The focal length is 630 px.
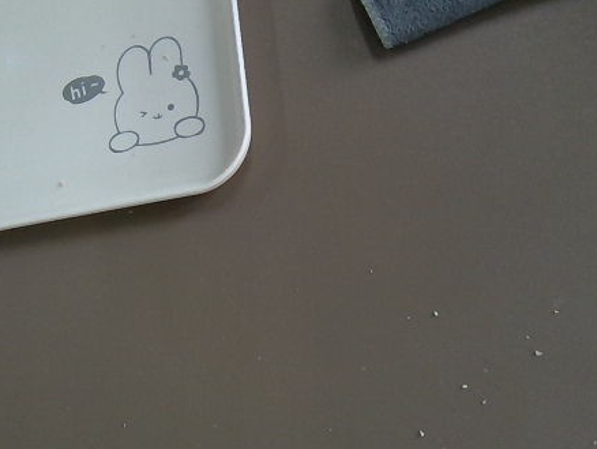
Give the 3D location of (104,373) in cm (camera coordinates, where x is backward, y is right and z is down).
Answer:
(-34.9, -11.0, 8.4)

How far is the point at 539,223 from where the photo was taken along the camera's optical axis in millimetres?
310

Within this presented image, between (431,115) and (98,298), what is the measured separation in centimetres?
21.0

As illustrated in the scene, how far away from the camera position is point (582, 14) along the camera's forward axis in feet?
1.059

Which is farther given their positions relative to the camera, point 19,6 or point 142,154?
point 19,6

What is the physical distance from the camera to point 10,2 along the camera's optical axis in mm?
406

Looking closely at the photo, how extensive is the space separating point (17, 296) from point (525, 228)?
0.289 metres

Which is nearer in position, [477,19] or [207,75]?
[477,19]

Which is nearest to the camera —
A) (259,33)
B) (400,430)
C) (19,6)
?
(400,430)

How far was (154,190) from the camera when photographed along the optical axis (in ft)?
1.177

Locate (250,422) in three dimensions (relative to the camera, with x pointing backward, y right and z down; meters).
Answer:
(-0.326, -0.025, 0.104)

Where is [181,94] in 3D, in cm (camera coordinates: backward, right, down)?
(-36.5, -6.7, -7.5)

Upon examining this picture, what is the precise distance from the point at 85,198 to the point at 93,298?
5.9 cm

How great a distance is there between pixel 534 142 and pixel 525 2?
7.3 cm

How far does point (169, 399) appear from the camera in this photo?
0.338m

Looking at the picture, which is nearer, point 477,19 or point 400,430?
point 400,430

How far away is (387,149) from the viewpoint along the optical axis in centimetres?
33.4

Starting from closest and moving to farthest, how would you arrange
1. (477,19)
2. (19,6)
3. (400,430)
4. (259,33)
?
(400,430), (477,19), (259,33), (19,6)

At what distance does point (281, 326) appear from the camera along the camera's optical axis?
331 mm

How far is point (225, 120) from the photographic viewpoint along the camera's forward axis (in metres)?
0.355

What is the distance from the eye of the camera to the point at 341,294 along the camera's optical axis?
0.326 meters

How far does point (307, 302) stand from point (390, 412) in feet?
0.227

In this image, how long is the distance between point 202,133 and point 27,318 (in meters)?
0.152
